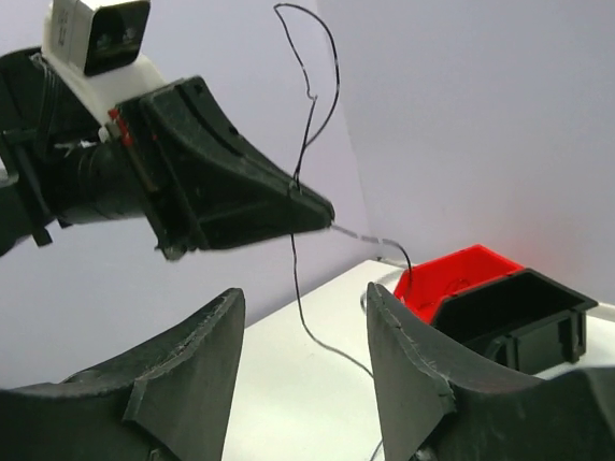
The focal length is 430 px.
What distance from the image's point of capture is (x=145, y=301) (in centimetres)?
71.8

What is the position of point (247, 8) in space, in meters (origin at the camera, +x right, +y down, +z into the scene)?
(-0.107, -0.400, 0.773)

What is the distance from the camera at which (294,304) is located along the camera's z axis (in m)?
0.857

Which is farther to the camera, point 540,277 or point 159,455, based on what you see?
point 540,277

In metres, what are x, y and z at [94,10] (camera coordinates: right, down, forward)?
(-0.100, -0.104, 0.203)

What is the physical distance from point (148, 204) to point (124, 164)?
0.026 metres

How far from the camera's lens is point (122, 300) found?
69.6 centimetres

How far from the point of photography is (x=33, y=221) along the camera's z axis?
0.286 metres

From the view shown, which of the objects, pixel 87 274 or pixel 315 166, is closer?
pixel 87 274

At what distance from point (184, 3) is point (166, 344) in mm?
753

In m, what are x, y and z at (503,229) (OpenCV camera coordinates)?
(0.331, -0.002, 0.704)

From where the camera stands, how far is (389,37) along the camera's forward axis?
0.749m

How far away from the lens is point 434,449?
61 mm

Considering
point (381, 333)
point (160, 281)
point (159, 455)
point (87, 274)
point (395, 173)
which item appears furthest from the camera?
point (395, 173)

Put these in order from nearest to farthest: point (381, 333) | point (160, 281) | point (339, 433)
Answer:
point (381, 333), point (339, 433), point (160, 281)

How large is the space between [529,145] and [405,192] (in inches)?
10.96

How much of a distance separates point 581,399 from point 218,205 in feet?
0.764

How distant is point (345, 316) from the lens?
0.761 meters

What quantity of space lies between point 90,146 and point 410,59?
0.601 metres

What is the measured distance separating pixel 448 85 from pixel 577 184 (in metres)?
0.251

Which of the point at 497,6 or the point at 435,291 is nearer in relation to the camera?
the point at 497,6

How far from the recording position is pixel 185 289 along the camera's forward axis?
0.755 metres

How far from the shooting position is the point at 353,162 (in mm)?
948
